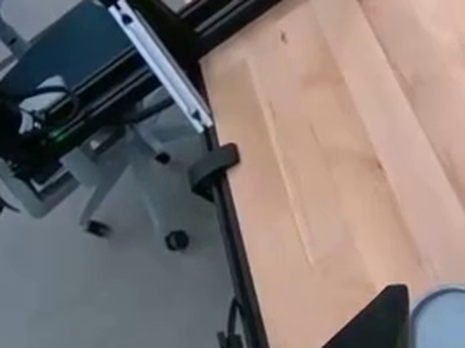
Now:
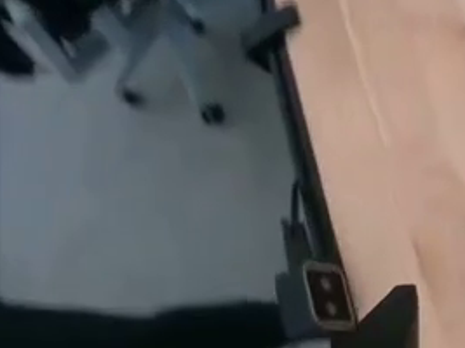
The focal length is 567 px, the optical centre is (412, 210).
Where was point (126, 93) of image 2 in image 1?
[90, 223]
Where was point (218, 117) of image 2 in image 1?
[182, 243]
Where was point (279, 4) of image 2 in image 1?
[222, 146]
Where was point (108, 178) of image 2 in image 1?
[69, 309]
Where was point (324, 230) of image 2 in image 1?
[259, 340]
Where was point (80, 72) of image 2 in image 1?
[47, 206]
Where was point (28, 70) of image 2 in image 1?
out of view
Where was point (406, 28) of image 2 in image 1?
[327, 161]
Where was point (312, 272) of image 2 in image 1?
out of view
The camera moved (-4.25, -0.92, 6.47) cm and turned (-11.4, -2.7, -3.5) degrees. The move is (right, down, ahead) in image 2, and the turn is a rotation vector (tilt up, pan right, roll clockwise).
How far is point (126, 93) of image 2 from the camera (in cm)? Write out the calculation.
In image 1: (90, 223)
Lens distortion: small
Corrected for the turn = (90, 223) rotated by (11.4, 2.7, 3.5) degrees = (122, 91)
Parallax in x = 122 - 126 = -4 px, too small to triangulate
Depth ~ 190.1 cm
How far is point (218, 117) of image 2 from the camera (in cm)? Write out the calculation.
In image 1: (182, 243)
Lens distortion: small
Corrected for the turn = (182, 243) rotated by (11.4, 2.7, 3.5) degrees = (212, 117)
Parallax in x = 212 - 218 = -6 px, too small to triangulate
Depth ~ 169.5 cm
